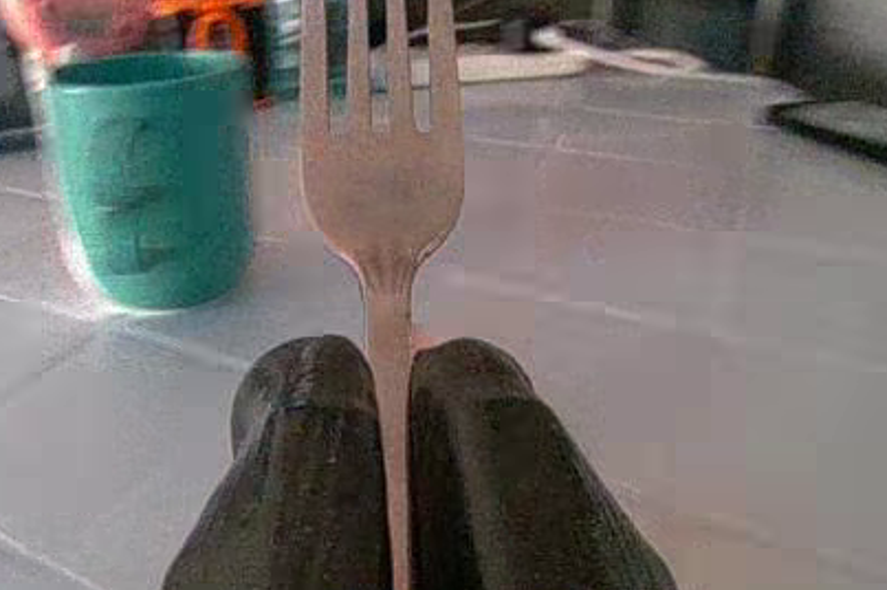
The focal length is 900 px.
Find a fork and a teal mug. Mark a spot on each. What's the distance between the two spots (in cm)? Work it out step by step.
Fork: at (384, 188), depth ~ 12.4 cm
Teal mug: at (150, 128), depth ~ 30.7 cm
Gap in the image plane ~ 8.2 cm
Depth gap = 30.7 - 12.4 = 18.3 cm
Total distance = sqrt(gap in the image plane**2 + depth gap**2) = sqrt(8.2**2 + 18.3**2) = 20.1 cm
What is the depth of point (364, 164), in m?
0.13
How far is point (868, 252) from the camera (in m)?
0.39
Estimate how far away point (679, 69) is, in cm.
73.6
